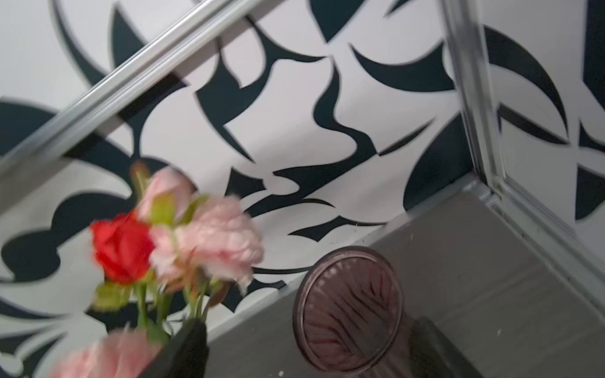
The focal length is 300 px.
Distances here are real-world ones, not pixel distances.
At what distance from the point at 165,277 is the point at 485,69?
16.81 inches

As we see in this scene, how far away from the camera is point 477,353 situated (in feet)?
1.171

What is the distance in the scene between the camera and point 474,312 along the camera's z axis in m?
0.381

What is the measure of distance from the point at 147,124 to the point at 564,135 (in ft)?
1.589

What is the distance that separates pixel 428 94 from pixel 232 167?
0.294 meters

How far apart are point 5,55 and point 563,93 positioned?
1.821 feet

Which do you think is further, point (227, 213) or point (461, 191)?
point (461, 191)

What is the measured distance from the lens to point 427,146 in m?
0.460

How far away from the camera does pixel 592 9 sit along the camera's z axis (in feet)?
0.710

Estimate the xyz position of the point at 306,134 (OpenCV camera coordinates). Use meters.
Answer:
(0.006, -0.072, 0.410)

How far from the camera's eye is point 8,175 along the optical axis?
1.119 ft

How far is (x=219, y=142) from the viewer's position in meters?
0.390

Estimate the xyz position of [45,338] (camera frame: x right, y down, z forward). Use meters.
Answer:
(-0.433, 0.233, 0.542)

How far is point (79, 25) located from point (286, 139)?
244 millimetres

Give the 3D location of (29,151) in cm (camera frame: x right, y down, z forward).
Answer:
(-29.1, -3.9, 32.8)

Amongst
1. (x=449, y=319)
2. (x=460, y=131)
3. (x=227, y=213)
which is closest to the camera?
(x=227, y=213)

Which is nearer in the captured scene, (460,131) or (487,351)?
(487,351)

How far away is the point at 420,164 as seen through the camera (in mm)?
477

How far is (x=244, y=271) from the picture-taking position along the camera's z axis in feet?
0.583

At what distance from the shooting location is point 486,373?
343 mm

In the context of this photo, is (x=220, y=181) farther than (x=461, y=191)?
No

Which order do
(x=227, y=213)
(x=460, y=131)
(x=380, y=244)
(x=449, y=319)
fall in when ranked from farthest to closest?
(x=380, y=244) > (x=460, y=131) > (x=449, y=319) > (x=227, y=213)

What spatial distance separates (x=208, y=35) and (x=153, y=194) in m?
0.211
